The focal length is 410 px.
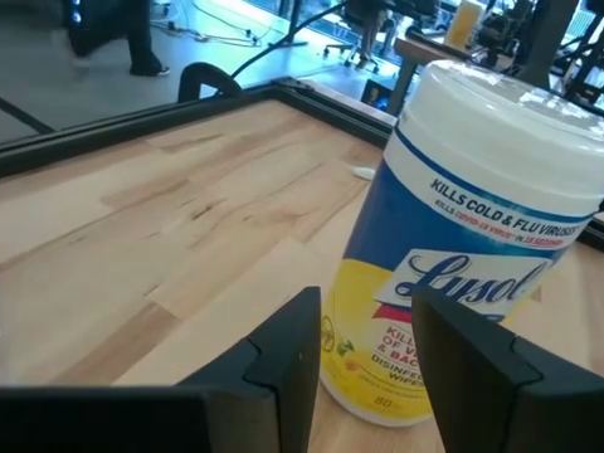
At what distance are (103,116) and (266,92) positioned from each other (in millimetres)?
1938

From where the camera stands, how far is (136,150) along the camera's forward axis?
0.477 metres

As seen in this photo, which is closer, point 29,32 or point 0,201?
point 0,201

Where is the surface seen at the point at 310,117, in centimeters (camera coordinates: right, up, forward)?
(1.5, 18.6, 69.9)

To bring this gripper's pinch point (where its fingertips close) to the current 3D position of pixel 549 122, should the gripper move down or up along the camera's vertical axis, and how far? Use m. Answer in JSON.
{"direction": "up", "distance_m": 0.062}

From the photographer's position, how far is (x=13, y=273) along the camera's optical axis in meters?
0.301

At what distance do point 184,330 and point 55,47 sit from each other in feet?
10.952

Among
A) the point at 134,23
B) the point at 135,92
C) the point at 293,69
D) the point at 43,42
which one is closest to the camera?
the point at 135,92

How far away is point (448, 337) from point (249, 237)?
0.329 metres

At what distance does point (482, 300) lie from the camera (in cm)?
19.7

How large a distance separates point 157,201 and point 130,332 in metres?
0.159

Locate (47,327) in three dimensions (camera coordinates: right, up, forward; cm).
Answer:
(-16.4, -6.5, 27.3)

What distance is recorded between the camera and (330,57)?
425.2 centimetres

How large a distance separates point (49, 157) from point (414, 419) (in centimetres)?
40.3

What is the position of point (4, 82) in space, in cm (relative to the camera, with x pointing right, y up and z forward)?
(-162.7, 79.1, 235.2)

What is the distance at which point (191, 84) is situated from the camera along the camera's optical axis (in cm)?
64.7

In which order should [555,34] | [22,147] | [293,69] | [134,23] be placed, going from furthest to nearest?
[293,69], [134,23], [555,34], [22,147]

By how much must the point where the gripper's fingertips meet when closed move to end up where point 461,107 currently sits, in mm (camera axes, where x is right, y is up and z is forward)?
(48, 70, 57)

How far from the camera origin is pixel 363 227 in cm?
22.6

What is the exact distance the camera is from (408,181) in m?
0.189

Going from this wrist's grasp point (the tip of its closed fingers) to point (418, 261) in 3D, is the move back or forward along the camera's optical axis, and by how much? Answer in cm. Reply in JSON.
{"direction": "forward", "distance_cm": 8.5}

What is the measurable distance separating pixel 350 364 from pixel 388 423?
0.176 ft

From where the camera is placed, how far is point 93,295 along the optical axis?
11.91 inches

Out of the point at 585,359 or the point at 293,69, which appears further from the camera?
the point at 293,69

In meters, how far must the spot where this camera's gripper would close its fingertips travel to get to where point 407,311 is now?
0.112

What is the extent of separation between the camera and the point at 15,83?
2.366 metres
